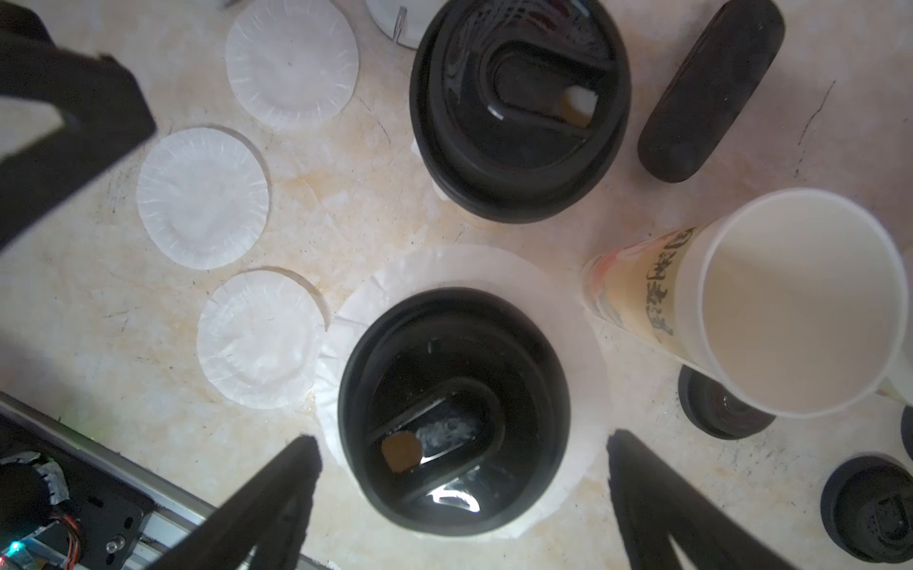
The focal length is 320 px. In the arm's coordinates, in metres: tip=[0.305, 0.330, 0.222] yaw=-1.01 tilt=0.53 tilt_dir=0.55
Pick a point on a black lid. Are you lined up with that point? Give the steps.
Black lid: at (454, 406)
Where the gripper would land: (461, 433)
Offset right in the image ≈ -0.002 m
Offset up in the image ≈ 0.010 m
Image right, in the arm's axes = (cos(yaw), sin(yaw)) = (cos(-1.01), sin(-1.01)) = (0.532, -0.847)
Image up, in the arm's axes = (-sin(yaw), cos(yaw)) = (0.847, 0.532)
Move = offset right × image right + offset up × image up = -0.002 × (0.532, -0.847) + 0.010 × (0.847, 0.532) = (0.007, 0.007) m
New position = tip + move = (0.305, 0.330) + (0.007, 0.007) = (0.312, 0.337) m
Distance to move = √(0.007² + 0.007²) = 0.010 m
Lined up (within 0.02 m)? 0.010 < 0.02, so yes
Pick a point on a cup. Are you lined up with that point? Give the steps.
Cup: at (816, 355)
Where the gripper would land: (461, 433)
Offset right in the image ≈ 0.163 m
Offset up in the image ≈ 0.023 m
Image right, in the arm's axes = (cos(yaw), sin(yaw)) = (cos(-1.01), sin(-1.01)) = (0.532, -0.847)
Image up, in the arm's axes = (-sin(yaw), cos(yaw)) = (0.847, 0.532)
Move = offset right × image right + offset up × image up = 0.163 × (0.532, -0.847) + 0.023 × (0.847, 0.532) = (0.106, -0.126) m
New position = tip + move = (0.305, 0.330) + (0.106, -0.126) = (0.411, 0.204) m
Distance to move = √(0.106² + (-0.126)²) = 0.165 m
Lined up (within 0.02 m)? 0.165 ≥ 0.02, so no
